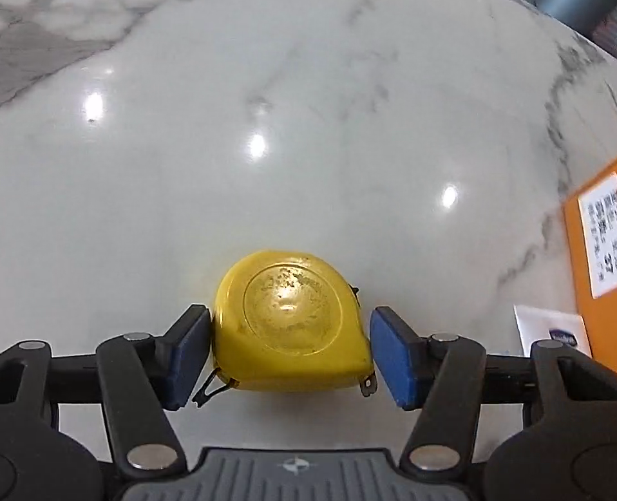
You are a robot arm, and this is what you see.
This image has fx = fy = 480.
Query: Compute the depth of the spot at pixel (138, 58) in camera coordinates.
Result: Looks like 21 centimeters.
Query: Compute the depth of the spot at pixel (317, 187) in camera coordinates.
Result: Looks like 22 centimeters.
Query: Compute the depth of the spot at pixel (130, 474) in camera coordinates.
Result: Looks like 6 centimeters.
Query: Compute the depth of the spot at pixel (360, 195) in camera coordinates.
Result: Looks like 22 centimeters.
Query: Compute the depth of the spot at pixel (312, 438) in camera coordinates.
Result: Looks like 17 centimeters.
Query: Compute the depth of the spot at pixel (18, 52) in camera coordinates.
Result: Looks like 18 centimeters.
